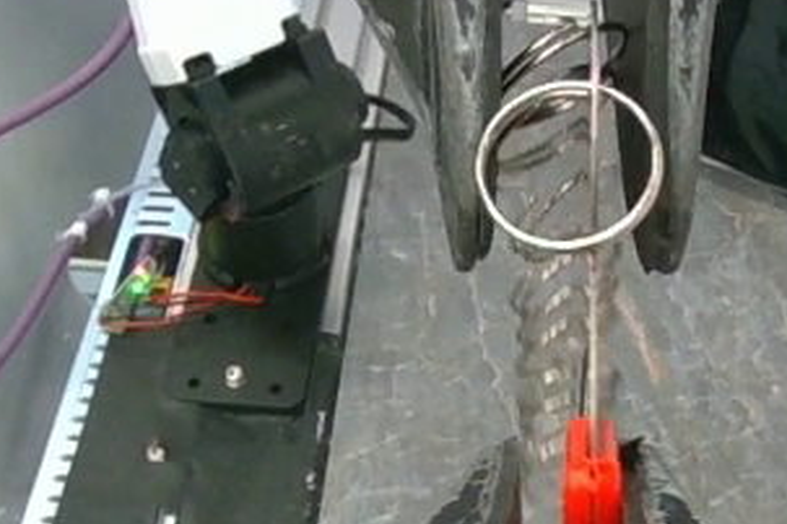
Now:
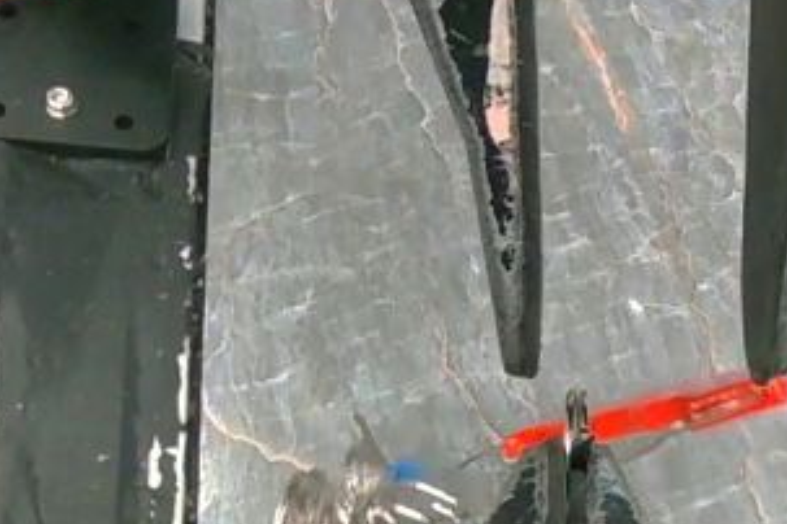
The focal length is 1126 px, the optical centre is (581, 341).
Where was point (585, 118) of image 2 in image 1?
[622, 374]
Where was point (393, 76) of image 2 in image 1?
[474, 350]
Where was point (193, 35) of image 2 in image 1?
[333, 328]
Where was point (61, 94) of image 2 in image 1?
[235, 371]
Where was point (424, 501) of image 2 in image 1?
out of view
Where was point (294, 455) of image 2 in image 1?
out of view
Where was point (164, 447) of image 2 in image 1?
out of view
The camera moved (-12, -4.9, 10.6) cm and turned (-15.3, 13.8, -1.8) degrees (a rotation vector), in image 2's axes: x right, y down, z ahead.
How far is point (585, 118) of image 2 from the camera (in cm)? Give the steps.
In image 1: (622, 374)
Lens distortion: small
Corrected for the turn = (622, 374) rotated by (15.3, -13.8, 1.8) degrees = (347, 61)
Parallax in x = 347 - 585 = -238 px
Pixels from centre = 347 - 581 = -234 px
Depth = (focal length * move right - pixels from centre * move ahead) / parallax = (1126 * (-12) - (-234) * 10.6) / (-238) = (-13512 - (-2480.4)) / (-238) = -11031.6 / (-238) = 46.4 cm
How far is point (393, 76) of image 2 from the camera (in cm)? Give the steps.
In image 1: (474, 350)
Lens distortion: small
Corrected for the turn = (474, 350) rotated by (15.3, -13.8, 1.8) degrees = (182, 25)
Parallax in x = 182 - 393 = -211 px
Pixels from centre = 182 - 581 = -399 px
Depth = (focal length * move right - pixels from centre * move ahead) / parallax = (1126 * (-12) - (-399) * 10.6) / (-211) = (-13512 - (-4229.4)) / (-211) = -9282.6 / (-211) = 44.0 cm
